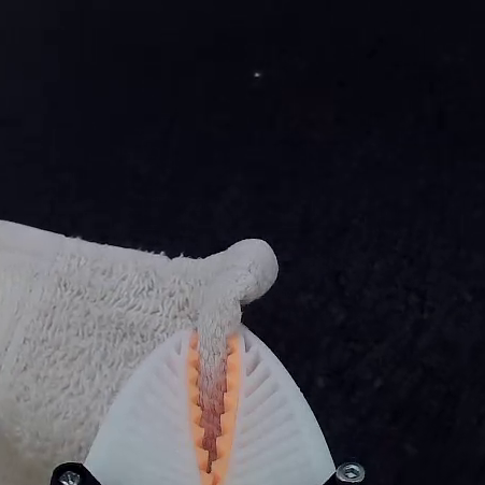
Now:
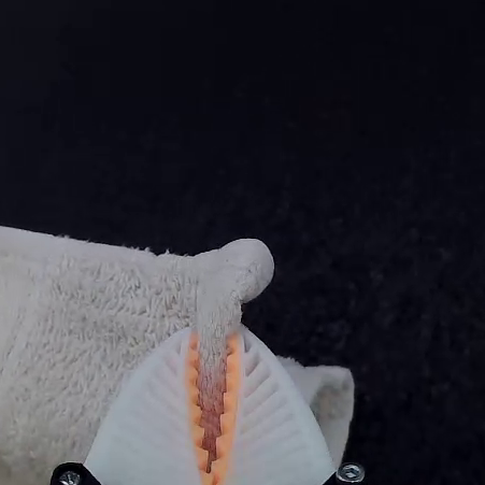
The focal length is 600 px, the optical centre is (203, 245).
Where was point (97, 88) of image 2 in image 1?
[31, 195]
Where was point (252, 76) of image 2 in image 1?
[203, 199]
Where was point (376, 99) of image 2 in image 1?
[347, 240]
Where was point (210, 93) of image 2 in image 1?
[154, 217]
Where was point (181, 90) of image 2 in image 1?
[121, 210]
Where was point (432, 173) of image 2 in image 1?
[406, 343]
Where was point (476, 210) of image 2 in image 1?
[453, 390]
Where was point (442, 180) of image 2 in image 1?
[416, 351]
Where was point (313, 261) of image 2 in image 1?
hidden
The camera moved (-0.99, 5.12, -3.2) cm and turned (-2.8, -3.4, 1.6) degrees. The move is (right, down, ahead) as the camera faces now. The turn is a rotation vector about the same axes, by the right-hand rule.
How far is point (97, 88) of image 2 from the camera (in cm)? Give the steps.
In image 1: (31, 195)
Lens distortion: too large to triangulate
Depth by eye ≈ 32.1 cm
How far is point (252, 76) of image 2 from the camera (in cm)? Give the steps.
In image 1: (203, 199)
Lens distortion: too large to triangulate
Depth by eye ≈ 28.4 cm
